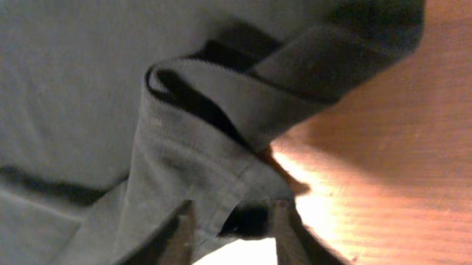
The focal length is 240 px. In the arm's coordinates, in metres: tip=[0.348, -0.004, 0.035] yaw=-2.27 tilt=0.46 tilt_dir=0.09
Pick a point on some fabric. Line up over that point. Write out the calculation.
Fabric: pixel (112, 154)
Spot straight below the gripper: (259, 185)
Offset right in the picture: about -0.111 m
Offset up in the picture: about 0.008 m
Picture right, in the arm's axes = (cos(yaw), sin(yaw)) = (cos(-2.27), sin(-2.27)) = (-0.644, -0.765)
Picture up, in the arm's axes = (-sin(yaw), cos(yaw)) = (0.765, -0.644)
Move = offset right * picture right + offset up * picture up = -0.111 * (-0.644, -0.765) + 0.008 * (0.765, -0.644) = (0.078, 0.080) m
Target = tip + move = (0.348, -0.004) + (0.078, 0.080) = (0.426, 0.076) m
Distance to move = sqrt(0.078^2 + 0.080^2) = 0.112 m
Lined up already (within 0.02 m)? 0.112 >= 0.02, so no
